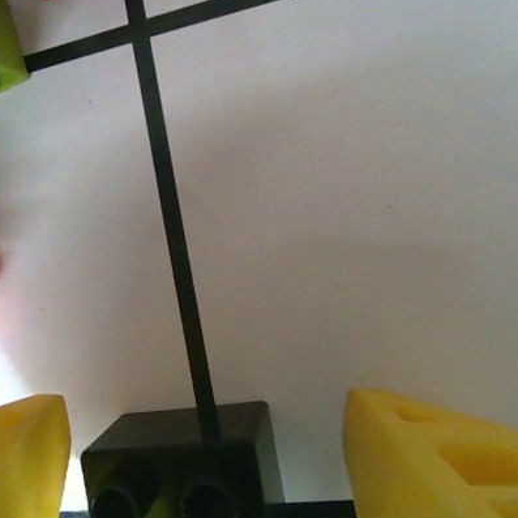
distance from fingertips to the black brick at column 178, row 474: 1.0 cm.
